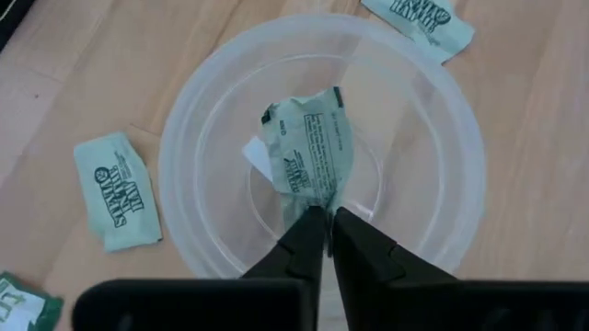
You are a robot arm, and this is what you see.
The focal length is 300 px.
Measuring how far the small light-green packet at x=424, y=18 is from the green packet at x=29, y=307, with the tape's end hooked on the small light-green packet at x=424, y=18, which way does the tape run across the photo: left or right? left
Suppose a grasp at the current spot misses the green packet at x=29, y=307. Seen from the camera, which side of the green packet at x=29, y=307 did the empty grasp land on, right or left? right
If this photo were flipped vertically, would the small light-green packet at x=424, y=18 appear on the right or left side of the gripper? right
